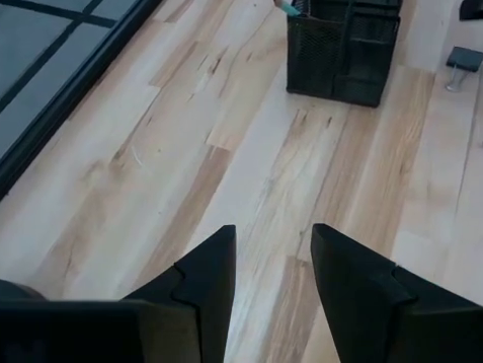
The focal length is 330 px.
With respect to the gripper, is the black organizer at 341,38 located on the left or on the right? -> Right.
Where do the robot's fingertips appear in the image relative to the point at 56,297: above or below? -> Above.
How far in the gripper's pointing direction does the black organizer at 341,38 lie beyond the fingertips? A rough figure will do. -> Approx. 9 inches.
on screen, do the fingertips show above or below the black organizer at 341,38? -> Below.
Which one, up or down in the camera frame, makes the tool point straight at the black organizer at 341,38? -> Up.
